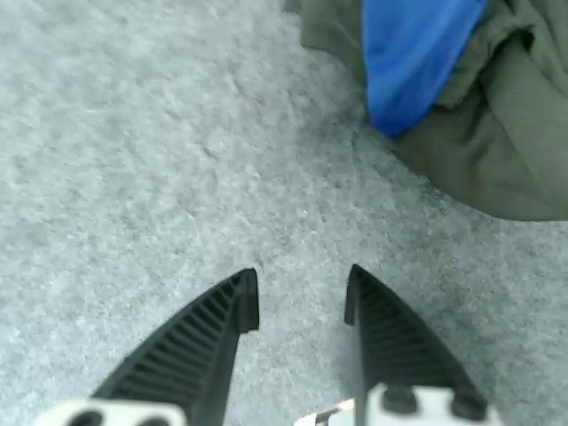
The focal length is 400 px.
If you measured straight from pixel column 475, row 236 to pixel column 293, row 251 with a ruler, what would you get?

10.4 centimetres

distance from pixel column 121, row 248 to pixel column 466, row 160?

21.3 centimetres

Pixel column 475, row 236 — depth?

22.7 centimetres

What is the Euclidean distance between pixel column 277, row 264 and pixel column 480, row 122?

13.9 centimetres

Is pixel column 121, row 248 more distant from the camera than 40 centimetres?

no

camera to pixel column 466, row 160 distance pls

22.2 centimetres

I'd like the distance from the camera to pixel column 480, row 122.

22.1 centimetres

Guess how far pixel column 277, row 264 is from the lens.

24.2 centimetres

